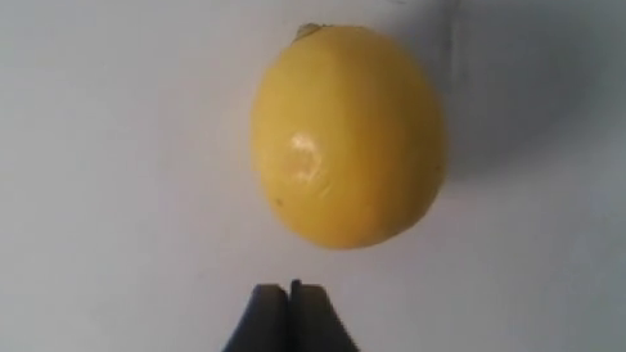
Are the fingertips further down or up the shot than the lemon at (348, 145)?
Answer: down
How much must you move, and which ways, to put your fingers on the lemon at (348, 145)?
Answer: 16 mm to the right, 18 mm up, 55 mm forward
